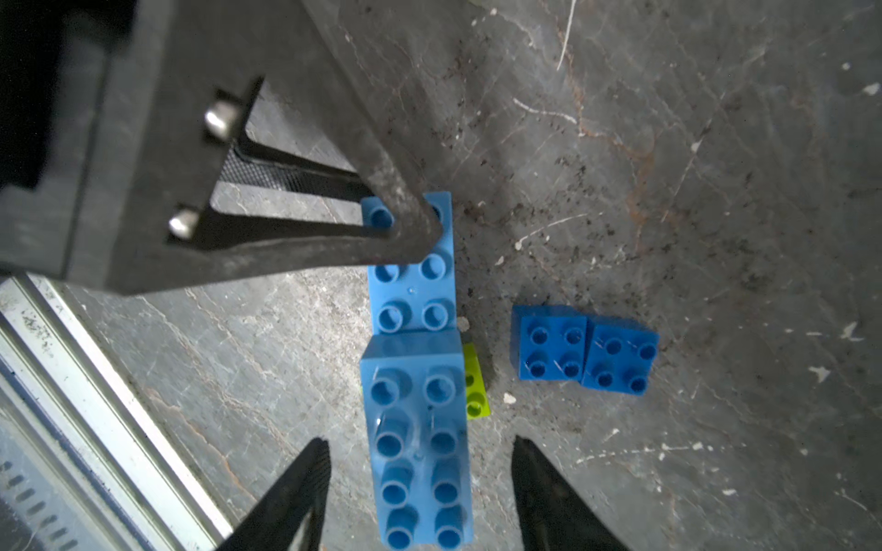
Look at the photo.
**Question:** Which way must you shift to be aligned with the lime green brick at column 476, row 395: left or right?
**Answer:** Right.

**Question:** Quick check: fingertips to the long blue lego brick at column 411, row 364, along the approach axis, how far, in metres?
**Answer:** 0.007 metres.

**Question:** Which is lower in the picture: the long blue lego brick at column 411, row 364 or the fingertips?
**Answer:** The fingertips.

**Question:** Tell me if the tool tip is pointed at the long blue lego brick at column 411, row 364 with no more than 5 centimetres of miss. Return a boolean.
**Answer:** True

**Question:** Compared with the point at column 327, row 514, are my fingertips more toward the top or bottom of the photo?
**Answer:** Top.

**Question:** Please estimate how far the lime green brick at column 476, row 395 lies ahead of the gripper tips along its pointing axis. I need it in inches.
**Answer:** 2.2 inches.

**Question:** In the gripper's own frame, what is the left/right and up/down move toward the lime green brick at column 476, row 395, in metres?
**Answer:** Right 0.025 metres and down 0.034 metres.

